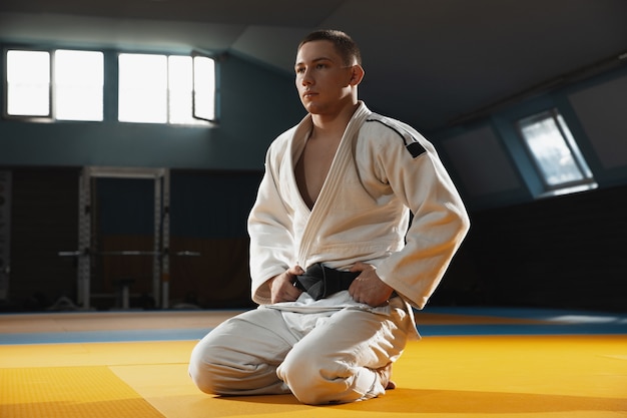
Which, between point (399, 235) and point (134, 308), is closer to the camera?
point (399, 235)

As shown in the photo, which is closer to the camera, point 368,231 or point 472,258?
point 368,231

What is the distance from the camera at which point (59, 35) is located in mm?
12289

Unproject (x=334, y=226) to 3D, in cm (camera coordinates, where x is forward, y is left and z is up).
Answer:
(291, -7, -6)

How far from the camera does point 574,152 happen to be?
36.2 feet

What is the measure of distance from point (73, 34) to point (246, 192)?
12.2ft

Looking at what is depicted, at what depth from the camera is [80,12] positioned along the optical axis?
36.8ft

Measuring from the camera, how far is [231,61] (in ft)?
44.0

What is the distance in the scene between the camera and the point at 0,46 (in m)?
12.6

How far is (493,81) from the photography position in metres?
10.9

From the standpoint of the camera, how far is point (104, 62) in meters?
12.9

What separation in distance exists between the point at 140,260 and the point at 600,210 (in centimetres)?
702

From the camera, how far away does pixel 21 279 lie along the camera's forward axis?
13.7 m

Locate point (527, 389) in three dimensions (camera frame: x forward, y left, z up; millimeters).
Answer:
(3004, -727, -613)

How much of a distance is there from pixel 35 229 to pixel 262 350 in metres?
11.7

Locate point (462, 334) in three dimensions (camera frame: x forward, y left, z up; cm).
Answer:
(641, -108, -91)

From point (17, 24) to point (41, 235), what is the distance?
351 cm

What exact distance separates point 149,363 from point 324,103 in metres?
1.75

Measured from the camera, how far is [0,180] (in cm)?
1341

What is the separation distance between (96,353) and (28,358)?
41 cm
